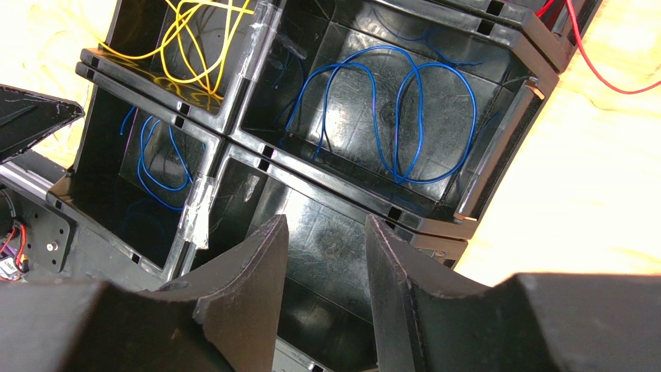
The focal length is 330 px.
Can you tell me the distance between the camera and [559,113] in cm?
23.6

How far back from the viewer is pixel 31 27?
1.188 feet

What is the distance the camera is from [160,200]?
0.334 metres

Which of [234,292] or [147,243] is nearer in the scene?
[234,292]

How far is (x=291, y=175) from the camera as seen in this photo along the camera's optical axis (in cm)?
21.3

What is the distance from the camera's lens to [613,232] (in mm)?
235

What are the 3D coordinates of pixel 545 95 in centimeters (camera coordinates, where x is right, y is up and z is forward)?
(13.7, 5.6, 20.6)

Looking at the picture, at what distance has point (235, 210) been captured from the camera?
27.1 centimetres

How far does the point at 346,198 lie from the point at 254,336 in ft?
0.423

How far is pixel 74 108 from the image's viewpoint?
0.961 feet

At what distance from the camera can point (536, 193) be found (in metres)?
0.246

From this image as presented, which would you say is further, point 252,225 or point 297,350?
point 252,225

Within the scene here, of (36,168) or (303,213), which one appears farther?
(36,168)

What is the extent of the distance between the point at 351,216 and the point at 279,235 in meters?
0.088

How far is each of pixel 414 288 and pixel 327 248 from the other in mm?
230

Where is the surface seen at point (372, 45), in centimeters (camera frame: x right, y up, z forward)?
(3.7, 11.0, 26.3)

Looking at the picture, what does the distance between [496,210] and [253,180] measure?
19.3cm

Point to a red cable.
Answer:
[580,44]
